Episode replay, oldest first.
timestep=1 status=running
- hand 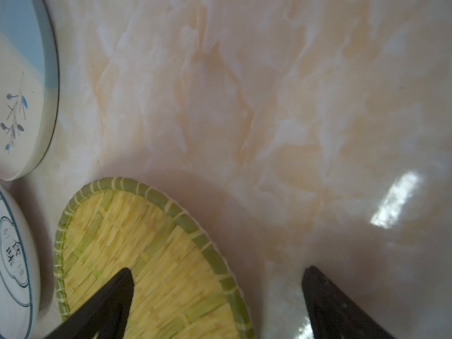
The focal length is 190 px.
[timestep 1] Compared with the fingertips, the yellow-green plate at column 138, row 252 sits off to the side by 55 mm to the left.
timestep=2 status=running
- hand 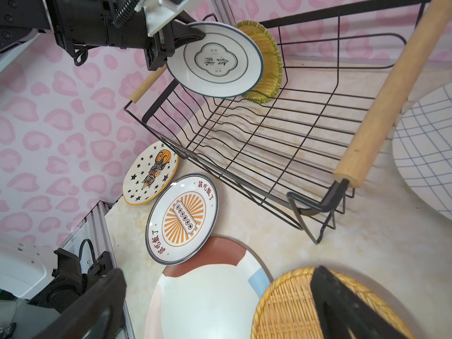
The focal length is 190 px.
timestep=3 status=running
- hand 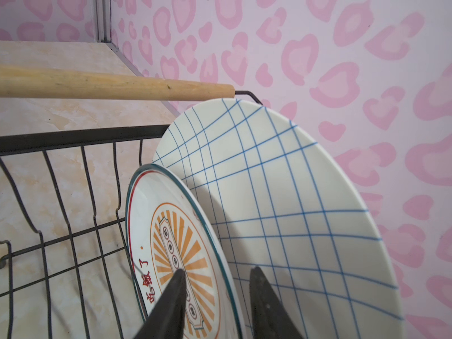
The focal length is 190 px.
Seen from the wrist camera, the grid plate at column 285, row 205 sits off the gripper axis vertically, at 16 mm up.
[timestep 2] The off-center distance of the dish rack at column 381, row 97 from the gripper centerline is 127 mm to the right.
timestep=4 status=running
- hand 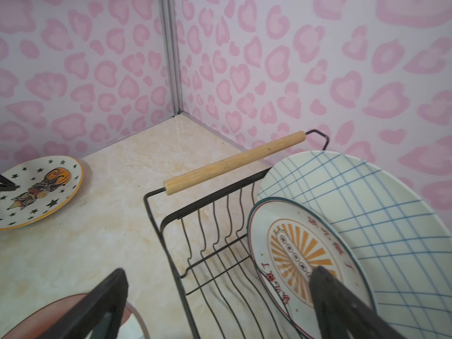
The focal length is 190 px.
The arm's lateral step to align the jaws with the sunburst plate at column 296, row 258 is 120 mm to the right.
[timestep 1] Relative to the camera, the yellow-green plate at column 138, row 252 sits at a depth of 136 mm.
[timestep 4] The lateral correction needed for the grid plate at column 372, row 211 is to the right.
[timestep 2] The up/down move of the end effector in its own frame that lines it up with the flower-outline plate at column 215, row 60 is 100 mm up.
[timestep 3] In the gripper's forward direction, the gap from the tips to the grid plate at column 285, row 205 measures 35 mm.
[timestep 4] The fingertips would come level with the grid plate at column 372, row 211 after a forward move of 101 mm.
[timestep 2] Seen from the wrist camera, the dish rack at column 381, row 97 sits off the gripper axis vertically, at 69 mm up.
